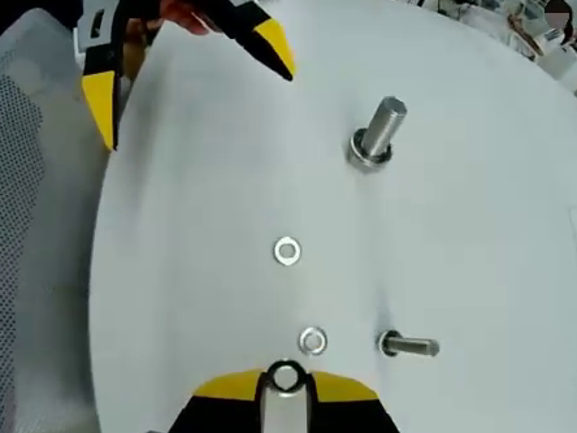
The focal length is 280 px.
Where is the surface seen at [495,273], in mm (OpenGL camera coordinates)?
(194, -45, -199)

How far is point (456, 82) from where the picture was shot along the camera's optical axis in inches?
11.76

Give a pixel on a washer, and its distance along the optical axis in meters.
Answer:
[286,377], 0.123 meters

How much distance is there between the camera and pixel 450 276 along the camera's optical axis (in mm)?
194

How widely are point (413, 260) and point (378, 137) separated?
0.097 metres

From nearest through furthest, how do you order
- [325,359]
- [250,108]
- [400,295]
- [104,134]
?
[104,134], [325,359], [400,295], [250,108]

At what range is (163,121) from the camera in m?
0.229

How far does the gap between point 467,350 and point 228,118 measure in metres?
0.285

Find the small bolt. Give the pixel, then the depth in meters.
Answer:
[408, 346], 0.138 meters

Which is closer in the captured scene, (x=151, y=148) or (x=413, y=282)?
(x=413, y=282)

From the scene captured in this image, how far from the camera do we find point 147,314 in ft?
0.546

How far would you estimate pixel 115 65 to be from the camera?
12.0 cm

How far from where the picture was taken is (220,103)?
0.240 metres

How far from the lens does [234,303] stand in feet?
0.574

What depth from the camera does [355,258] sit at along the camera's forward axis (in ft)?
0.634

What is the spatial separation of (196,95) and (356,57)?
189 millimetres

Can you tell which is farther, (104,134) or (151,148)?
(151,148)

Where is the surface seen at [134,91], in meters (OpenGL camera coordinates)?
(-0.163, 0.143, -0.245)

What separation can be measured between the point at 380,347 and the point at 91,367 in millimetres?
218
